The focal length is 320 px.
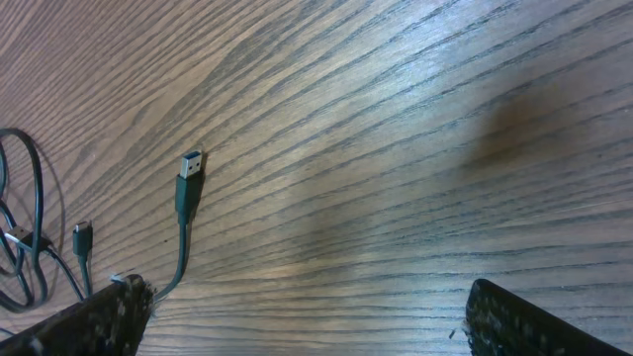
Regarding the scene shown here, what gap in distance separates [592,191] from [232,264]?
18.3 cm

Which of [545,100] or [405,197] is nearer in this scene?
[545,100]

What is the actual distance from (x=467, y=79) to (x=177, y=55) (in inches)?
5.90

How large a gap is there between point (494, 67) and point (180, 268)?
216 millimetres

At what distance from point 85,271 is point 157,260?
3.85 inches

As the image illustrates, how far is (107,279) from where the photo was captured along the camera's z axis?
0.27 meters

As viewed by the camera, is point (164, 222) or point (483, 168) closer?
point (483, 168)

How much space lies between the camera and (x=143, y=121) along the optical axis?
20.3 cm

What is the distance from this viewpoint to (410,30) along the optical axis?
128 millimetres

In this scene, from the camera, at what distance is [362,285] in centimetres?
16.7

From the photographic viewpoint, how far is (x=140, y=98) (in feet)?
0.65

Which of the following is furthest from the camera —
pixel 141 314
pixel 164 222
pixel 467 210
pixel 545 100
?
pixel 164 222

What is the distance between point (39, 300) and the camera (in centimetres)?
33.8

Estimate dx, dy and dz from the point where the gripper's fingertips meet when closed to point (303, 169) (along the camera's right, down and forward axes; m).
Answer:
(-0.005, -0.038, 0.070)

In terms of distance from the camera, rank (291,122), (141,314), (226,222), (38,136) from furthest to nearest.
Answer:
(38,136) > (226,222) > (291,122) > (141,314)

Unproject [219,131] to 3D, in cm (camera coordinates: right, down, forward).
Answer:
(-5.3, -2.6, 18.0)

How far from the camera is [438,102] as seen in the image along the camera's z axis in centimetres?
13.0

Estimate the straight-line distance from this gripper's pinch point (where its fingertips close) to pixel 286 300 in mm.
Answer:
106

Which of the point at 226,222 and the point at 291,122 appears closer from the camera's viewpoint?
the point at 291,122

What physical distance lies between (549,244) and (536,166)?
3.2 cm

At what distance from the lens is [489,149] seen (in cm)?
12.7

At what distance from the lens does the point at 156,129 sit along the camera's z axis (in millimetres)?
200

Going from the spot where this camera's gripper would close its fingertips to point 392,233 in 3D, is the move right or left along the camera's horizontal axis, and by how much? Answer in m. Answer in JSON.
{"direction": "right", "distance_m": 0.038}

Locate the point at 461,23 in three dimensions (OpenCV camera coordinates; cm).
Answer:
(5.6, -5.8, 12.0)

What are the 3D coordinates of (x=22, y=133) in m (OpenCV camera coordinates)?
(-0.245, -0.036, 0.267)

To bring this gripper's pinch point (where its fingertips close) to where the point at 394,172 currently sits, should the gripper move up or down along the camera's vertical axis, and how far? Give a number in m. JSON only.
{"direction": "up", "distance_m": 0.037}

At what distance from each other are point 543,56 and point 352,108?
73 millimetres
